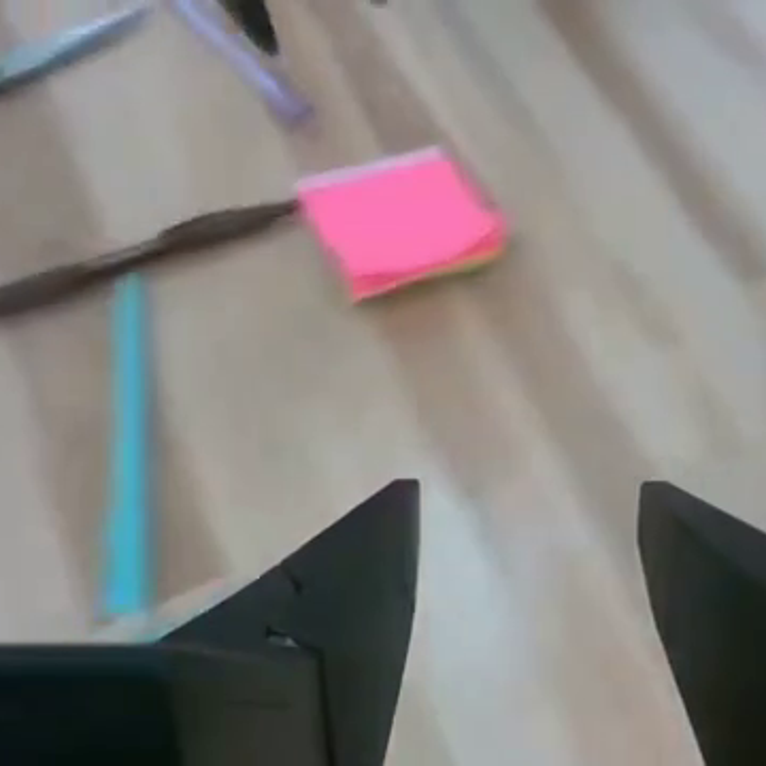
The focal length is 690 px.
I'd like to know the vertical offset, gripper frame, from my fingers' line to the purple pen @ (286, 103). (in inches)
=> 2.7 inches up
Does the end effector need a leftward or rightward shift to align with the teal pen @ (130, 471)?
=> left
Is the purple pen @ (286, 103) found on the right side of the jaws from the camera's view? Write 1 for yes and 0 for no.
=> 0
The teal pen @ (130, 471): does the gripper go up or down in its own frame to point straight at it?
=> down
